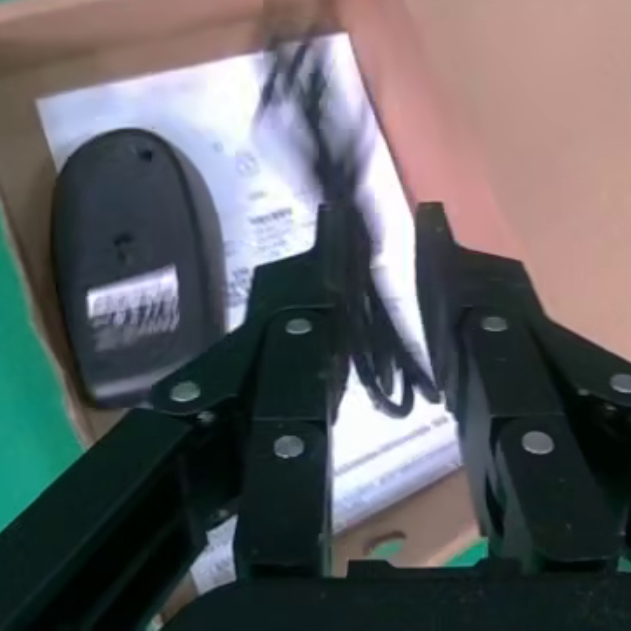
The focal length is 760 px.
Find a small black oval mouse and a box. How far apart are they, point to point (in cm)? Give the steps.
Small black oval mouse: at (135, 225), depth ≈ 29.5 cm
Box: at (565, 7), depth ≈ 36.6 cm
Difference in the image plane ≈ 21.5 cm
Depth difference = 36.6 − 29.5 = 7.1 cm
Distance = √(difference in the image plane² + depth difference²) = √(21.5² + 7.1²) = 22.6 cm
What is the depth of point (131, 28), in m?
0.316
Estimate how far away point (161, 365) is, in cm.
28.7
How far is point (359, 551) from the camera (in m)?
0.321
